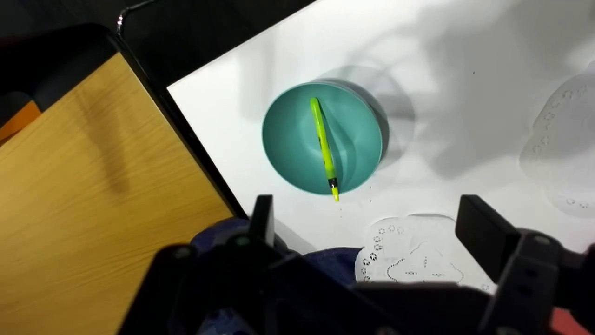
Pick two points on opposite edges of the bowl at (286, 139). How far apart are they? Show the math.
Actual size ≈ 18.8 cm
Edges: (263, 145), (388, 129)
Apparent size = √((388 - 263)² + (145 - 129)²) = 126 px
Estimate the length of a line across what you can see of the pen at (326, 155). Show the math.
Actual size ≈ 15.8 cm
Edges: (313, 97), (337, 201)
Apparent size = √((337 - 313)² + (201 - 97)²) = 107 px
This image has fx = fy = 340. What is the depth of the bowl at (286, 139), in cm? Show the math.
Distance = focal length · actual size / apparent size = 340 · 18.8 / 126 = 50.7 cm
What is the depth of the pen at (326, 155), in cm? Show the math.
Distance = focal length · actual size / apparent size = 340 · 15.8 / 107 = 50.2 cm
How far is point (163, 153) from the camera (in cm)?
62.2
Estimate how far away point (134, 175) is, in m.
0.66
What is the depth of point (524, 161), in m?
0.48
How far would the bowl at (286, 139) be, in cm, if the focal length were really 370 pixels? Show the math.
Distance = focal length · actual size / apparent size = 370 · 18.8 / 126 = 55.2 cm
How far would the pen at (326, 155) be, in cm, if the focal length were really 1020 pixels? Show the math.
Distance = focal length · actual size / apparent size = 1020 · 15.8 / 107 = 150.6 cm
